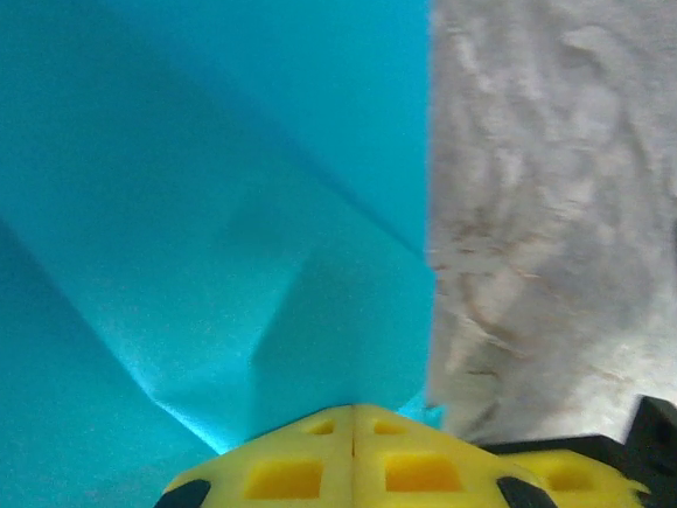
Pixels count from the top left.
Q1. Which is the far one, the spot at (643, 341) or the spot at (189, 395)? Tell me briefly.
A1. The spot at (643, 341), I'd say.

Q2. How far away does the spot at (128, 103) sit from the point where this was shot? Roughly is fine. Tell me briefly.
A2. Maybe 54 mm.

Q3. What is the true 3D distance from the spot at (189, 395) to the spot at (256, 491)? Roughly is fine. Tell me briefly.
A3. Straight line: 17 mm.

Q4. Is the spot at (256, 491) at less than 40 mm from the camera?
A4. no

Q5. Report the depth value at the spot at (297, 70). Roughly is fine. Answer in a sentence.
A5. The camera is 66 mm from the spot at (297, 70).

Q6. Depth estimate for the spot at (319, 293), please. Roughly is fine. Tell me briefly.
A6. 77 mm or so.

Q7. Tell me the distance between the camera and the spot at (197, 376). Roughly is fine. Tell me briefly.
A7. Roughly 69 mm.

